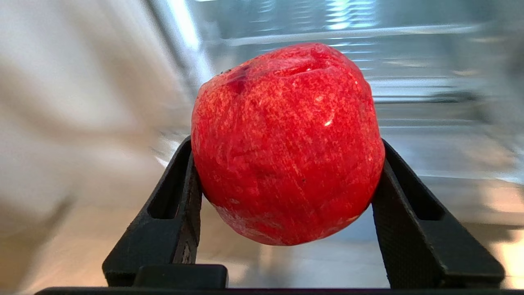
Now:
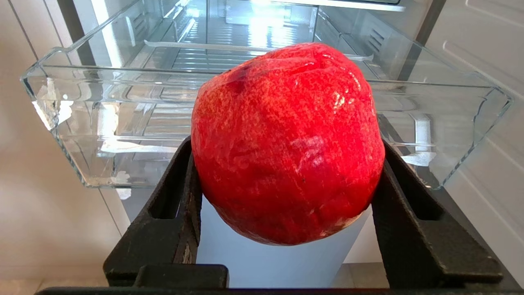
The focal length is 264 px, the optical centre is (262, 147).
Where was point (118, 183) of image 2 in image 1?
hidden
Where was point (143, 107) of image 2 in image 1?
hidden
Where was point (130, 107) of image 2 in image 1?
hidden
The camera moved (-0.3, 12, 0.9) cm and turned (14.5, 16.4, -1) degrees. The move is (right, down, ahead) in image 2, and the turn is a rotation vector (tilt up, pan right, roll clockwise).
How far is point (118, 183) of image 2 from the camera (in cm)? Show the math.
In image 1: hidden, so can't triangulate
Depth: about 33.6 cm
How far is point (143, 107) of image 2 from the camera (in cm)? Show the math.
In image 1: hidden, so can't triangulate
Depth: about 26.5 cm
